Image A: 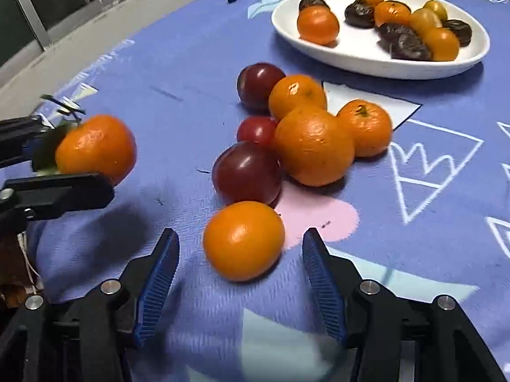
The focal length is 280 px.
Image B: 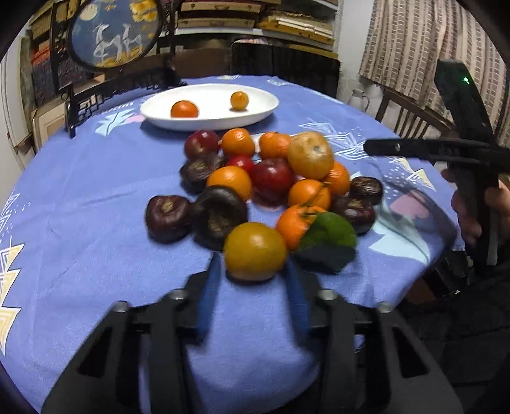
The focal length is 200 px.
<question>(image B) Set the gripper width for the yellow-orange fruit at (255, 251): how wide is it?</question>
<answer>3.7 cm</answer>
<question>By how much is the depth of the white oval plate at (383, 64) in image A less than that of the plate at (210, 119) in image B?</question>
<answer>5.2 cm</answer>
